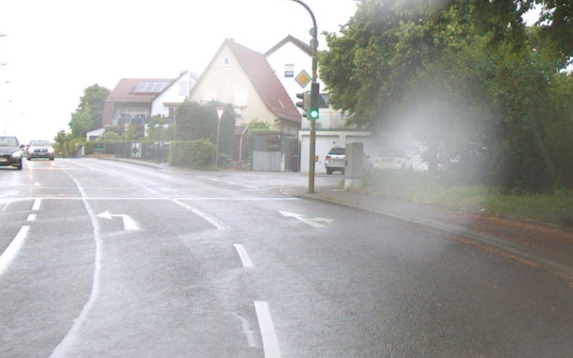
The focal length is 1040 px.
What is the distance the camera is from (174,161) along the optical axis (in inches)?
2327

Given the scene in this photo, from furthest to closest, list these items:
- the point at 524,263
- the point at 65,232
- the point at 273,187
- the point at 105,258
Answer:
the point at 273,187
the point at 65,232
the point at 105,258
the point at 524,263

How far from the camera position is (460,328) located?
8.73m

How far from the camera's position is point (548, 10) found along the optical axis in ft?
80.0

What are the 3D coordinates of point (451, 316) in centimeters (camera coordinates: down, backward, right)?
(118, -927, 149)

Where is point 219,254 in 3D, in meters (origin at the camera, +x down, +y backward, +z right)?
(0.98, -14.34, -0.90)

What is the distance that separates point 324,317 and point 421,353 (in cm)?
186

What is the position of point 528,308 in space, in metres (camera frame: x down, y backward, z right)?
(1.19, -9.80, 2.32)

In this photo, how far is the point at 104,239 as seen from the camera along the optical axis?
633 inches

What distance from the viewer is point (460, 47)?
34.5 meters

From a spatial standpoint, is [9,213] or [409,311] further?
[9,213]

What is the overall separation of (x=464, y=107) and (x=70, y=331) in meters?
18.4

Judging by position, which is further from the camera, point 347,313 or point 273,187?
point 273,187

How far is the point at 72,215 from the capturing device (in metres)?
21.6

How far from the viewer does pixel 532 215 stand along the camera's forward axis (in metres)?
19.9

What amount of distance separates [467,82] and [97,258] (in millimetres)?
14634

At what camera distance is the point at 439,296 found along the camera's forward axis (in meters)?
10.4

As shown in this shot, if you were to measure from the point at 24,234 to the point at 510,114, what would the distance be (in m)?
12.2

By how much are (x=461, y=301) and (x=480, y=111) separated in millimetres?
16913

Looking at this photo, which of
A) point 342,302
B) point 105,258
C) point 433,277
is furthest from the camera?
point 105,258

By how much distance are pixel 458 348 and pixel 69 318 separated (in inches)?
139

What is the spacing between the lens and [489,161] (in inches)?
1014

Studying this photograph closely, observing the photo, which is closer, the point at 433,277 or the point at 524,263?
the point at 433,277
